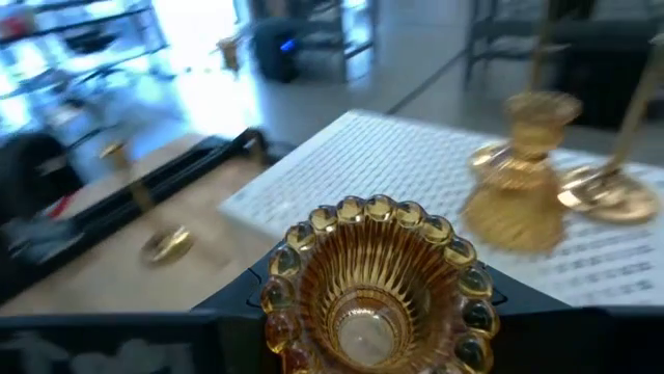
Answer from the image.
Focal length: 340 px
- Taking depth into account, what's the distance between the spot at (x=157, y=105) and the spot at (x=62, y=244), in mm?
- approx 3324 mm
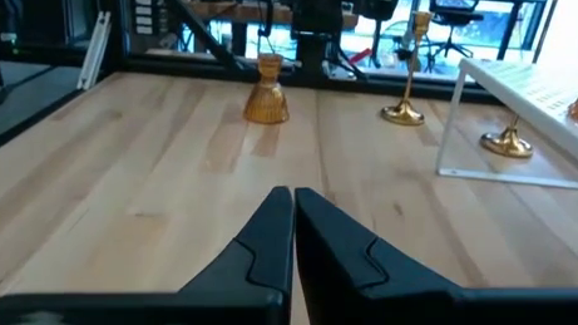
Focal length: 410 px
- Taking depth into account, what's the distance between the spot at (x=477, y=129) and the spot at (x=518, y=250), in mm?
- approx 296 mm
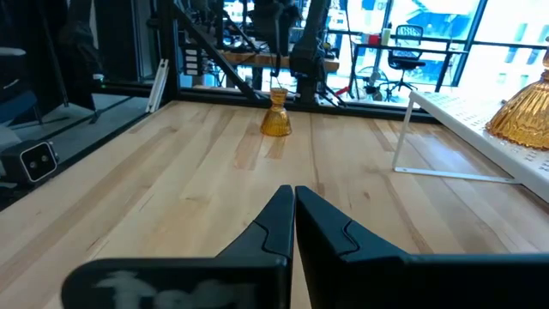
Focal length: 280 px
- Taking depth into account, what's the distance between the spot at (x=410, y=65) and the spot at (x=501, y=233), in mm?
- approx 3195 mm
